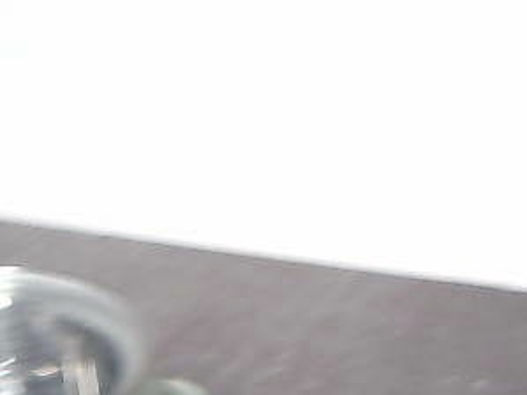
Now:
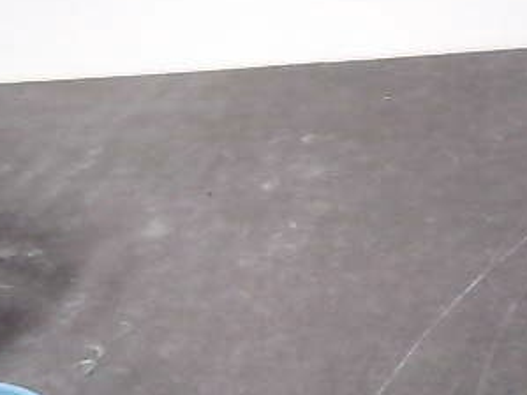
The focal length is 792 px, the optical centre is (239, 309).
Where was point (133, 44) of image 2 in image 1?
[331, 239]
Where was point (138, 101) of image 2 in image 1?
[328, 299]
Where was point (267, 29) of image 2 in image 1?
[456, 249]
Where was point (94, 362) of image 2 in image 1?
out of view
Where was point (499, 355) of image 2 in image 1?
out of view
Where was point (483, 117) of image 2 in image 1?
out of view
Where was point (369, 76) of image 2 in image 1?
out of view
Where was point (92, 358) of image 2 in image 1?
out of view
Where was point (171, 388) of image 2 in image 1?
out of view
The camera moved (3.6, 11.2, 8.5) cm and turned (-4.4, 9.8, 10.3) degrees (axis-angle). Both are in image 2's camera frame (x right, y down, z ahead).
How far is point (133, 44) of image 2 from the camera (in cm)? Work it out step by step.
In image 1: (331, 239)
Lens distortion: small
Corrected for the turn = (331, 239) rotated by (4.4, -9.8, -10.3) degrees = (176, 174)
Parallax in y = 174 − 44 = 130 px
Pixels from centre = 174 − 309 = -135 px
Depth = (focal length × move down − pixels from centre × move ahead) ÷ parallax = (792 × 11.2 − (-135) × 8.5) ÷ 130 = (8870.4 − (-1147.5)) ÷ 130 = 10017.9 ÷ 130 = 77.1 cm
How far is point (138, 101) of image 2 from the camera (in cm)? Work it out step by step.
In image 1: (328, 299)
Lens distortion: small
Corrected for the turn = (328, 299) rotated by (4.4, -9.8, -10.3) degrees = (184, 235)
Parallax in y = 235 − 101 = 134 px
Pixels from centre = 235 − 309 = -74 px
Depth = (focal length × move down − pixels from centre × move ahead) ÷ parallax = (792 × 11.2 − (-74) × 8.5) ÷ 134 = (8870.4 − (-629)) ÷ 134 = 9499.4 ÷ 134 = 70.9 cm
